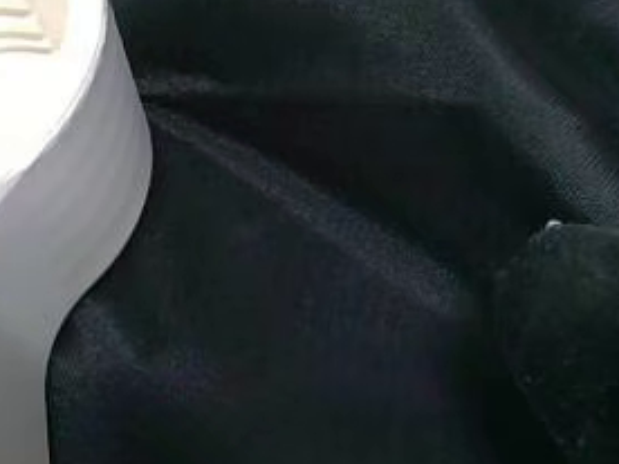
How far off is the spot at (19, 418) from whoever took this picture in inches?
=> 4.1 in
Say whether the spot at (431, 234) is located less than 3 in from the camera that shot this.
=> no
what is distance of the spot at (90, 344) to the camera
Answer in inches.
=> 4.9 in
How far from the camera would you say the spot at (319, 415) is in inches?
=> 4.8 in
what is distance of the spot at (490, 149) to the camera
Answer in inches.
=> 5.4 in
